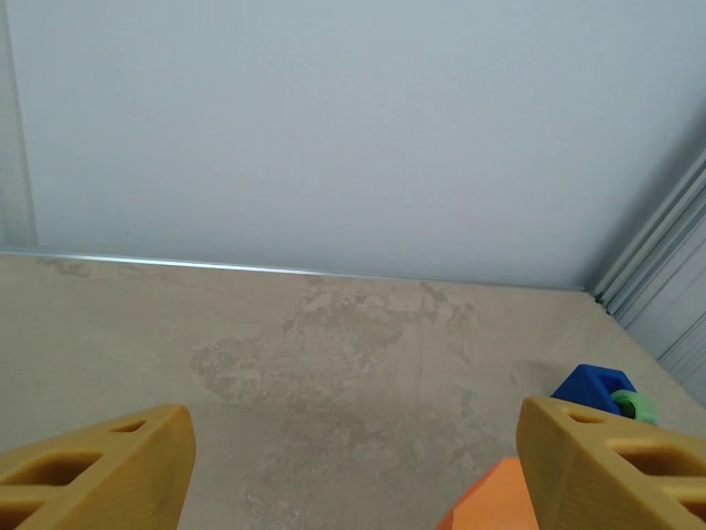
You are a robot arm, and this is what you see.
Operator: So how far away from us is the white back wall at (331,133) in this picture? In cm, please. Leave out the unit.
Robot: 53.0
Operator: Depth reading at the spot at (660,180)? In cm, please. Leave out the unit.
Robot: 72.6
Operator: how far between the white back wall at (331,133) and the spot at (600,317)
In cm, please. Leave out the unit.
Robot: 53.2
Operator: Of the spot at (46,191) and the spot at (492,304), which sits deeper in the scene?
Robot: spot at (492,304)
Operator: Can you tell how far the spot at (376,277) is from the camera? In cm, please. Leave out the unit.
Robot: 60.6
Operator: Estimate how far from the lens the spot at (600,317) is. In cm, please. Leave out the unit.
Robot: 70.3
